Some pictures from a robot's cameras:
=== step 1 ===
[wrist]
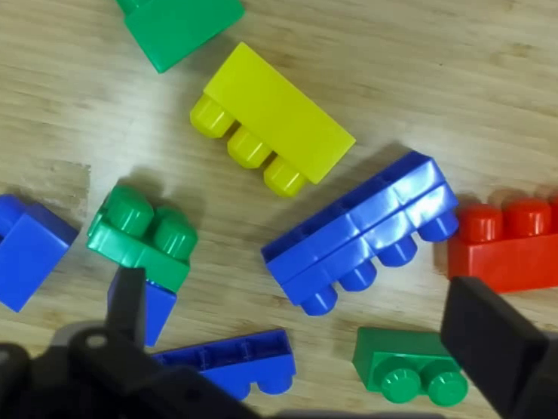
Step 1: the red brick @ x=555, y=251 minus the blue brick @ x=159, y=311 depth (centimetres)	6.3
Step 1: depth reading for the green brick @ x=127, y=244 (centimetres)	31.8
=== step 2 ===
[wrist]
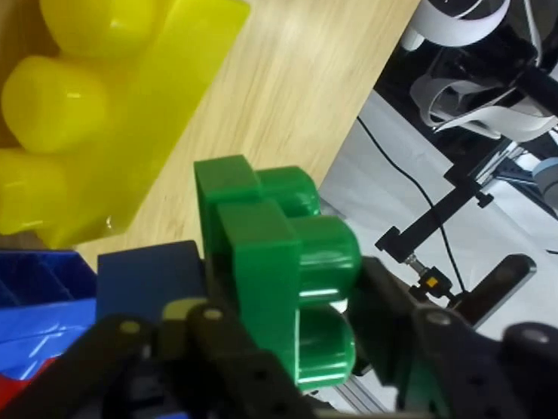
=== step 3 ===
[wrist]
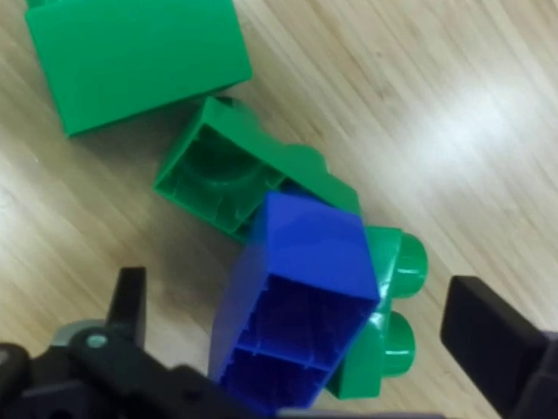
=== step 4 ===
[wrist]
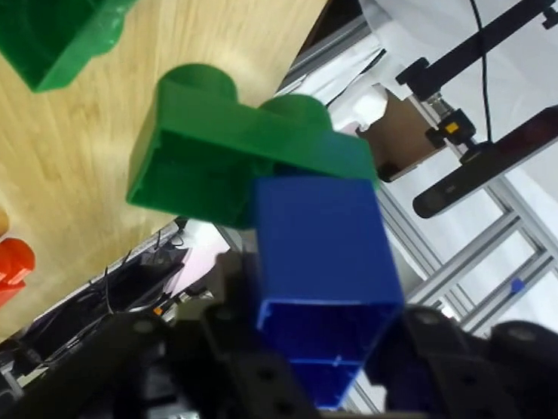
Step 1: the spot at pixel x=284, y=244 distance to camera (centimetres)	38.7
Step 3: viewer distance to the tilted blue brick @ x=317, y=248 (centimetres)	15.6
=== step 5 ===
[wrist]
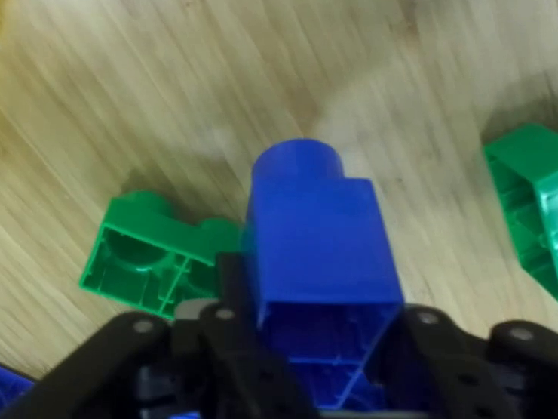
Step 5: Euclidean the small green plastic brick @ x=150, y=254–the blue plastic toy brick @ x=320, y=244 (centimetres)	9.2
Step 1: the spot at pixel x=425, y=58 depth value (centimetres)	38.5
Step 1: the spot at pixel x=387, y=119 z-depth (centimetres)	39.3
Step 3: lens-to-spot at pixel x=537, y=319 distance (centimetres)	27.2
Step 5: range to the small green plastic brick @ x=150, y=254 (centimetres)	21.1
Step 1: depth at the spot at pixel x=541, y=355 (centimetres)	12.9
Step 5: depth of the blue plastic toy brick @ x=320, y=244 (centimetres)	14.2
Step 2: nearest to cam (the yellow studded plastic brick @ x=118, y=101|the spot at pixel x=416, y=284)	yellow studded plastic brick @ x=118, y=101
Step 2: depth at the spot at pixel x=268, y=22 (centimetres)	24.0
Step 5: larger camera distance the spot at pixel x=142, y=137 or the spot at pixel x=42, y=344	spot at pixel x=42, y=344
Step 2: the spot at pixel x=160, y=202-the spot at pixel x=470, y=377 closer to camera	spot at pixel x=470, y=377
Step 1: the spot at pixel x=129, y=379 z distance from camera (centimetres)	9.6
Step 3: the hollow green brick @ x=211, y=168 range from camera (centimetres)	19.0
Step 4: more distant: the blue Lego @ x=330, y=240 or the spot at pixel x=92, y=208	spot at pixel x=92, y=208
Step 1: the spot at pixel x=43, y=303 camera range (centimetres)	39.3
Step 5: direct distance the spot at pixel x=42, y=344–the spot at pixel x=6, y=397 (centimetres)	3.4
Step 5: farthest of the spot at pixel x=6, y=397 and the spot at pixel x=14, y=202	spot at pixel x=6, y=397
